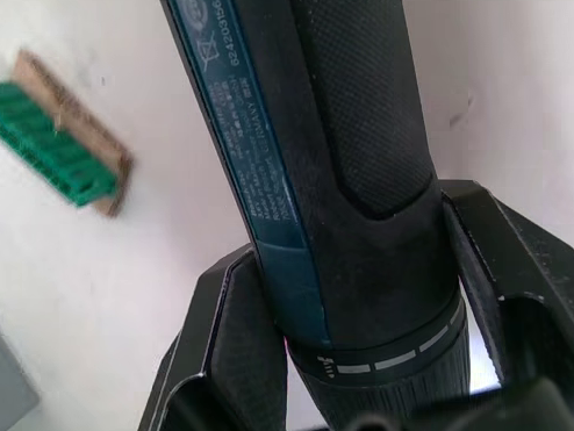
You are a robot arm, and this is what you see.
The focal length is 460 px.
The surface at [108, 244] or the surface at [16, 253]: which one is farther away from the camera? surface at [16, 253]
I'd like the distance from the camera to the surface at [117, 180]. (in mm) Just the number. 133
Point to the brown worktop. Can't see any brown worktop.
